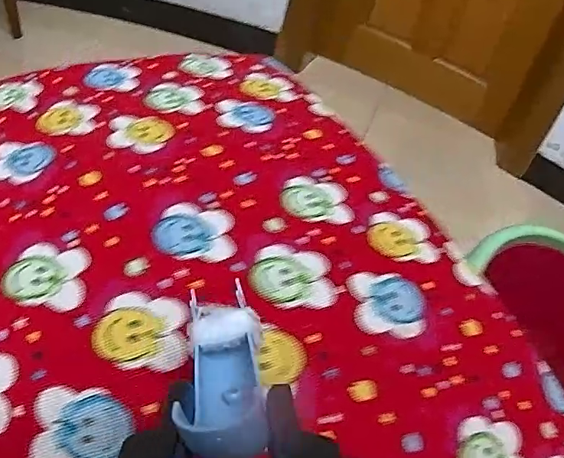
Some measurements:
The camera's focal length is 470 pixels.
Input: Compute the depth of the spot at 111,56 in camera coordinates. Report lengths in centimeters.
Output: Around 148.0 cm.
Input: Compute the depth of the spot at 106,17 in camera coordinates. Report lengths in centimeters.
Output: Around 170.7 cm.
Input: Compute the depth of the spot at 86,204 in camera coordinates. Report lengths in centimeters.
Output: Around 21.9 cm.
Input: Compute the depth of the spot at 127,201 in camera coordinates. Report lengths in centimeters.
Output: Around 22.7 cm.
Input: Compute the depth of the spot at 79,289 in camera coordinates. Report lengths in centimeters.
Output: Around 18.3 cm.
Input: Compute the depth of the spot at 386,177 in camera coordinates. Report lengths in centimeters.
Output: Around 29.4 cm.
